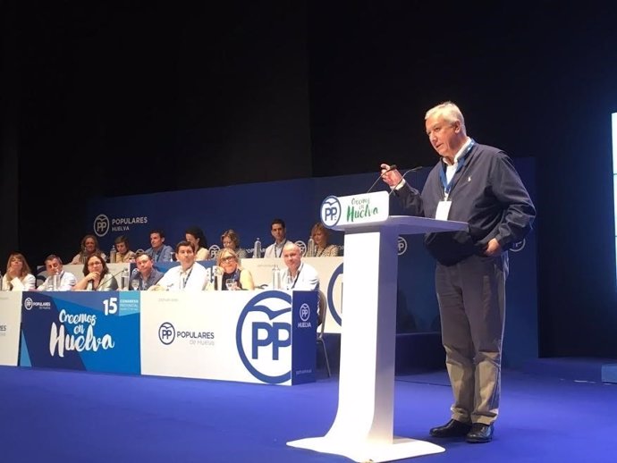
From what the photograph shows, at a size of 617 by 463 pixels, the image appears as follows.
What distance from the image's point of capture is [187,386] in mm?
5746

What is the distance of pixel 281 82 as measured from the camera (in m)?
9.45

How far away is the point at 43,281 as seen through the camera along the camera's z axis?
9.92 metres

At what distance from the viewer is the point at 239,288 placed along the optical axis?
6406mm

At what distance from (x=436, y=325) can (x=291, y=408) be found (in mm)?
3236

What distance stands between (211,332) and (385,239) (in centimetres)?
336

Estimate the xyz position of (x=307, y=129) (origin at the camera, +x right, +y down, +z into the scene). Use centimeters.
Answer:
(-2, -117, 909)

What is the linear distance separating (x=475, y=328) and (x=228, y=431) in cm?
126

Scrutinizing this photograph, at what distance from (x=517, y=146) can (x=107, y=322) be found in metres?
3.97

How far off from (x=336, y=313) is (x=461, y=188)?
443 cm

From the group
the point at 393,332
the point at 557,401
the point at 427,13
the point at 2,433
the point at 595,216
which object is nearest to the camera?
the point at 393,332

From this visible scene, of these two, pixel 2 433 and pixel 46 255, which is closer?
pixel 2 433

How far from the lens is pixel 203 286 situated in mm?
6699

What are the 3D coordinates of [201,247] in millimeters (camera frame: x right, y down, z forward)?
(-1174, 172, 8766)

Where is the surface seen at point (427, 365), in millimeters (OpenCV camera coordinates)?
(1048, 1174, 7008)

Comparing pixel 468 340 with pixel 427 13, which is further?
pixel 427 13

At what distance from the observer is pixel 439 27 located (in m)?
7.89

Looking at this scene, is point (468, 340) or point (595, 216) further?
point (595, 216)

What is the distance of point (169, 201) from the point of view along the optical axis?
1024 cm

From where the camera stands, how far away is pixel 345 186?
27.3 ft

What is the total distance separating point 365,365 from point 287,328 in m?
2.70

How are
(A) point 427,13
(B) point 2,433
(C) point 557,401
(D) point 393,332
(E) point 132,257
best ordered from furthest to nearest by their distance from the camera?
1. (E) point 132,257
2. (A) point 427,13
3. (C) point 557,401
4. (B) point 2,433
5. (D) point 393,332

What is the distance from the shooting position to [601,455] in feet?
10.2
